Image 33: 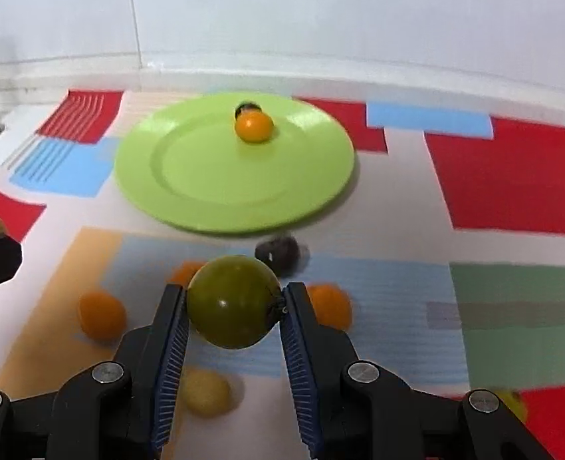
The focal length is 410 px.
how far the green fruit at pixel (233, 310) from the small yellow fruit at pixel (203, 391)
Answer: 11.3 cm
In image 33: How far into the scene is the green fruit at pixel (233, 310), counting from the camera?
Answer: 10.9 cm
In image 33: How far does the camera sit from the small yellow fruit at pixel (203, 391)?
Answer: 19.9 cm
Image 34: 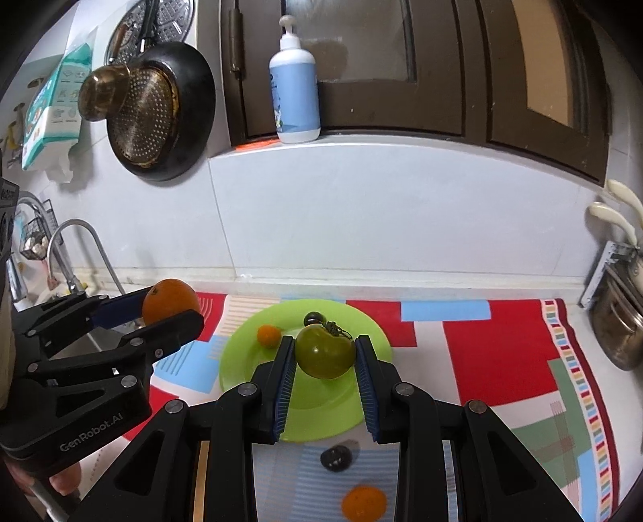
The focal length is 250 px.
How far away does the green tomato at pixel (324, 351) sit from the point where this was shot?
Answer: 10.6 cm
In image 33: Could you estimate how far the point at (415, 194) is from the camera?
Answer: 35.4 cm
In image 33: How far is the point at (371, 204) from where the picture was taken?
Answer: 34.4 cm
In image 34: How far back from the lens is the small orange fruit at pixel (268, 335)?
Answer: 31.5 cm
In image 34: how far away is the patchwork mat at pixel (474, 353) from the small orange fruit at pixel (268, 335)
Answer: 28.7 cm
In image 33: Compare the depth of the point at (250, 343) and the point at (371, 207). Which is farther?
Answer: the point at (371, 207)
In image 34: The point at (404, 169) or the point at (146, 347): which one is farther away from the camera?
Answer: the point at (404, 169)
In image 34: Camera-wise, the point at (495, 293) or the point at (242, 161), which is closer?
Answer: the point at (242, 161)
